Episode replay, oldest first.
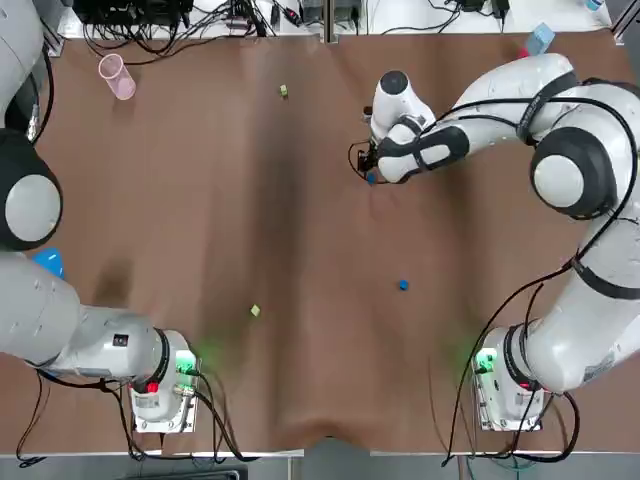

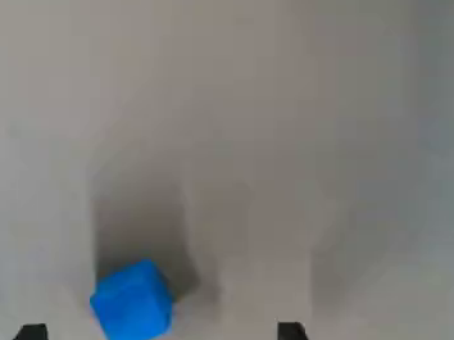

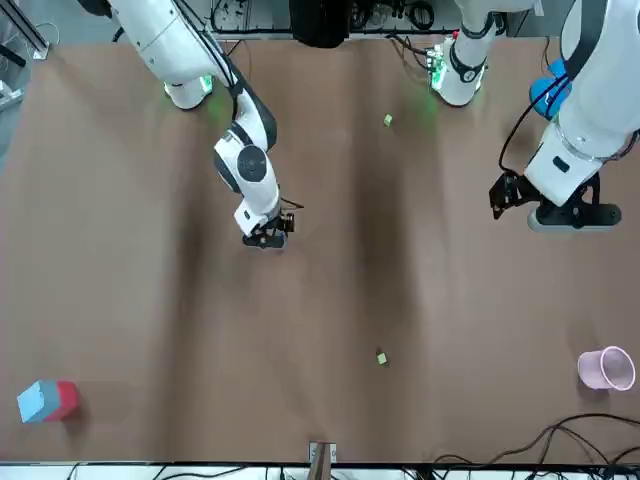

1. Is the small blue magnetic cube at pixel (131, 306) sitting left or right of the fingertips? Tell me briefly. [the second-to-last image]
Left.
